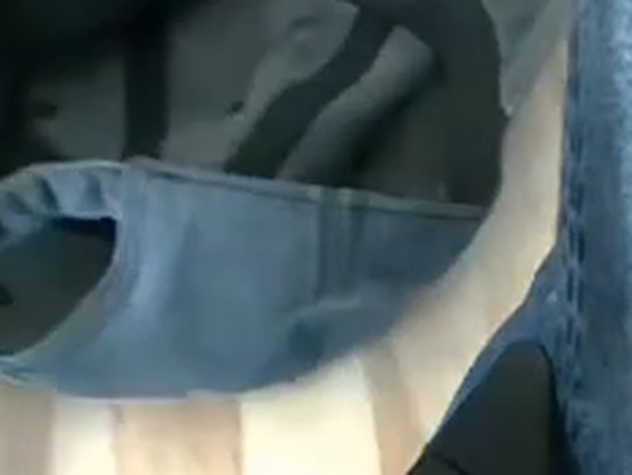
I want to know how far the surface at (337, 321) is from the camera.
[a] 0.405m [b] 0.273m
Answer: b
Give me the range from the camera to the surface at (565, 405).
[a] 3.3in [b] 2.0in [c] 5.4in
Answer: a
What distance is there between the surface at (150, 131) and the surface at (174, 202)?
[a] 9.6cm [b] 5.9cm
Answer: a
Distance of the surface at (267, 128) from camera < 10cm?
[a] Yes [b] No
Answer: b
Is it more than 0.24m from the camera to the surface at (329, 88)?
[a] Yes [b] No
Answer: a
